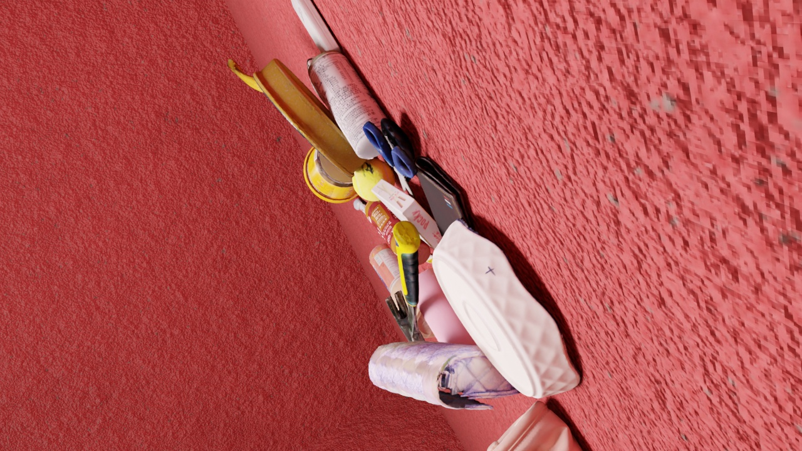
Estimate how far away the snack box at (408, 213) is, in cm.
78.7
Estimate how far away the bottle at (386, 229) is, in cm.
93.5
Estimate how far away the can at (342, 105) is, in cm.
74.4
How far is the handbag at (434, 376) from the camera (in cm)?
74.6
